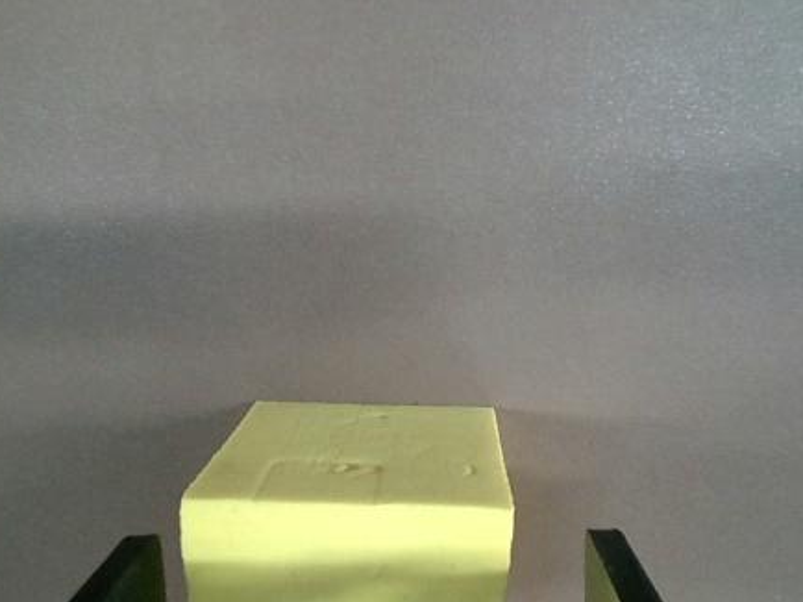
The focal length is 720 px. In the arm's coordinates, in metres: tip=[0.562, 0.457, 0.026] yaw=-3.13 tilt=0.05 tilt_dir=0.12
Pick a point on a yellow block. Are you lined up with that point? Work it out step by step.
Yellow block: at (346, 530)
Spot straight below the gripper: (375, 545)
Offset right in the image ≈ -0.001 m
Offset up in the image ≈ 0.020 m
Image right, in the arm's axes = (cos(yaw), sin(yaw)) = (cos(-3.13), sin(-3.13)) = (-1.000, -0.012)
Image up, in the arm's axes = (-sin(yaw), cos(yaw)) = (0.012, -1.000)
Move = offset right * image right + offset up * image up = -0.001 * (-1.000, -0.012) + 0.020 * (0.012, -1.000) = (0.001, -0.020) m
Goal = tip + move = (0.562, 0.457) + (0.001, -0.020) = (0.563, 0.437) m
Length of the move = sqrt(0.001^2 + (-0.020)^2) = 0.02002 m
Lined up (within 0.02 m)? 0.02002 >= 0.02, so no
